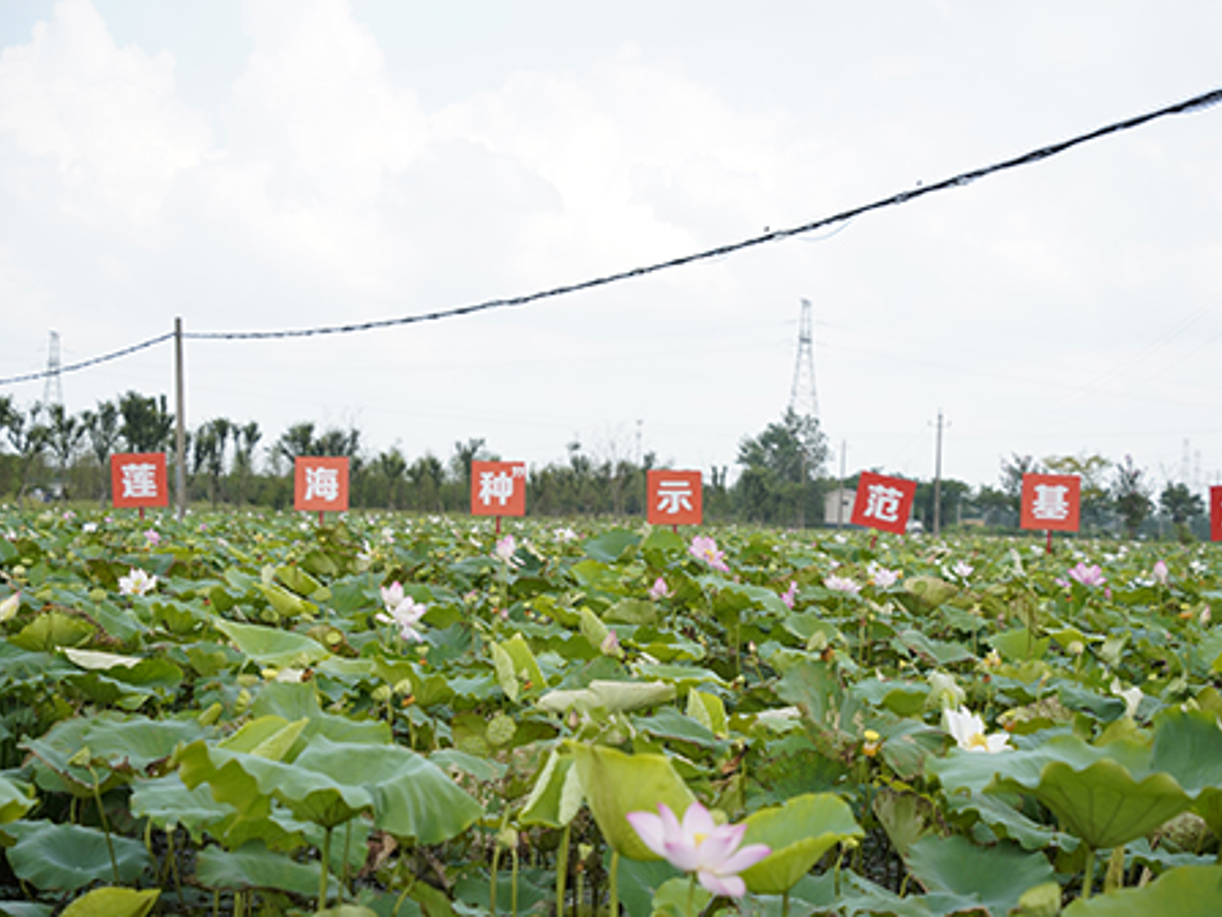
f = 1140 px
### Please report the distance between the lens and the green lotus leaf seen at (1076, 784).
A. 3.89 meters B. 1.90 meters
B

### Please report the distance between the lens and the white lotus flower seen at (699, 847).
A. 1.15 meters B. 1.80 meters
B

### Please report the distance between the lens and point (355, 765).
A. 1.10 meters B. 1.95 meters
B

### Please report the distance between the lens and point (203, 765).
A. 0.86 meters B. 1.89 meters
B

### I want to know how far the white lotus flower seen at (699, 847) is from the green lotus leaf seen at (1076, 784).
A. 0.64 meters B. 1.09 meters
A

